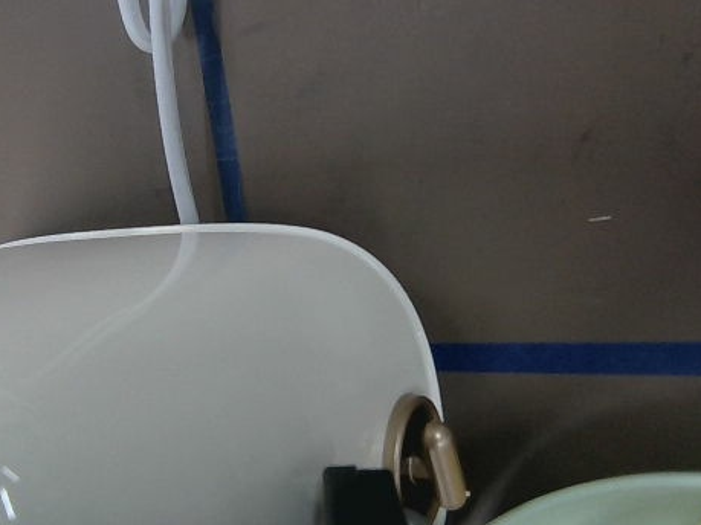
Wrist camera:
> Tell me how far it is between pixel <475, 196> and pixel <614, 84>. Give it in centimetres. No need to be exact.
Approximately 5 cm
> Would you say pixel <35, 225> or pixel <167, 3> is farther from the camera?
Pixel <35, 225>
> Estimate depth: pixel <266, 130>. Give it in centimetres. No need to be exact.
Approximately 25 cm
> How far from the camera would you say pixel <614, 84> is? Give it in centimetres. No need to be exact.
Approximately 20 cm
